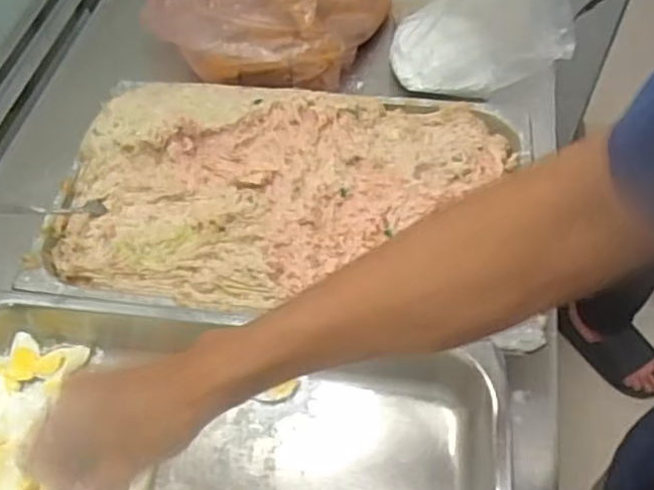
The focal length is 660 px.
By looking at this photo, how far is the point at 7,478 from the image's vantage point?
23.59 inches

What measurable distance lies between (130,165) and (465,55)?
465 mm

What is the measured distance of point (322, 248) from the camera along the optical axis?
2.368 feet

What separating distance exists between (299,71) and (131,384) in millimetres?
565

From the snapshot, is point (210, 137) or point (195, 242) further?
point (210, 137)

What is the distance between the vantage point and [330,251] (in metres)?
0.724

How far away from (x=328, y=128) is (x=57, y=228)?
338 mm

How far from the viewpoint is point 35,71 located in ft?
5.353

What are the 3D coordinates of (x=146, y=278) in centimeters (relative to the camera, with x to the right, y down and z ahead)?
(-18.4, 3.4, 67.1)

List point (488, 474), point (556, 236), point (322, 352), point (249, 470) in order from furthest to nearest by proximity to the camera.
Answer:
point (249, 470) > point (488, 474) > point (322, 352) > point (556, 236)

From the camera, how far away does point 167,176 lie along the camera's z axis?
0.758 meters

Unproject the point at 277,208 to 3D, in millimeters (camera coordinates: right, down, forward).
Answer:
(-55, -41, 734)

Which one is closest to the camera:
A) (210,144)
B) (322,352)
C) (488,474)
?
(322,352)

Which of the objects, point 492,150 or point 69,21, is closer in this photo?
point 492,150

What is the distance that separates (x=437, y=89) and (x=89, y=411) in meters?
0.646

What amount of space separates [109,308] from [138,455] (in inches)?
9.22

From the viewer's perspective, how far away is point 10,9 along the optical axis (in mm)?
1517

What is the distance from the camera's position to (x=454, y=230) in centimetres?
39.4

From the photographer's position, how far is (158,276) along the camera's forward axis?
0.672 metres

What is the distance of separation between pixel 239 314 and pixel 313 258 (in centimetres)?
10.8

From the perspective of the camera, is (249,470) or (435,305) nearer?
(435,305)

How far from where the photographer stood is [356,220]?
0.745 metres

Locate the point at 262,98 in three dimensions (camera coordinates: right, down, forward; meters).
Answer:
(-0.080, -0.183, 0.809)
